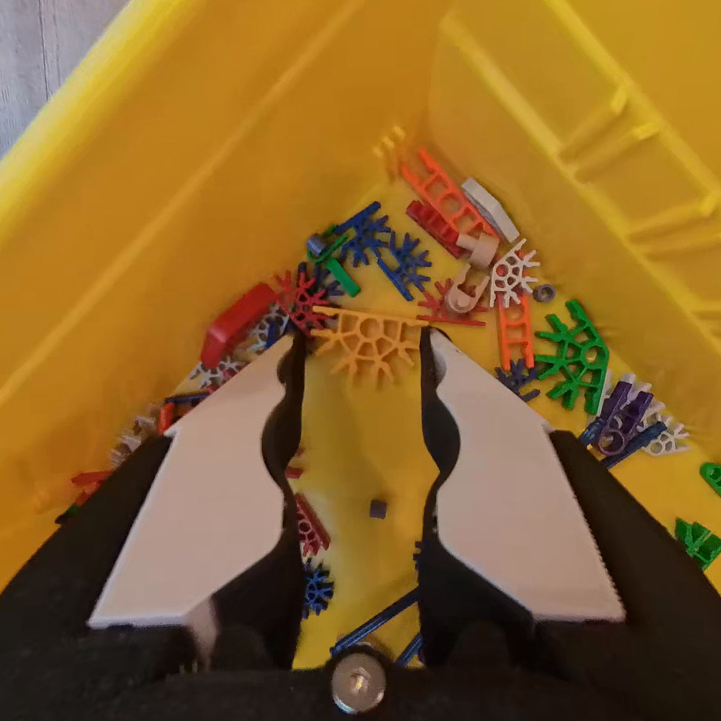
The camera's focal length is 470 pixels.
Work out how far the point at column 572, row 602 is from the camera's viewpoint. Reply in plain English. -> The camera is 62mm from the point at column 572, row 602.
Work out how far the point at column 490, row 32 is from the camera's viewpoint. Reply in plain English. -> The camera is 95mm from the point at column 490, row 32.
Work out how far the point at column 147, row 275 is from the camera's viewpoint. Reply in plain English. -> The camera is 97mm from the point at column 147, row 275.
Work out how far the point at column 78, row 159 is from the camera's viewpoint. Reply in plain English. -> The camera is 64mm from the point at column 78, row 159.
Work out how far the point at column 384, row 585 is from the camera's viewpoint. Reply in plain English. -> The camera is 167mm from the point at column 384, row 585.
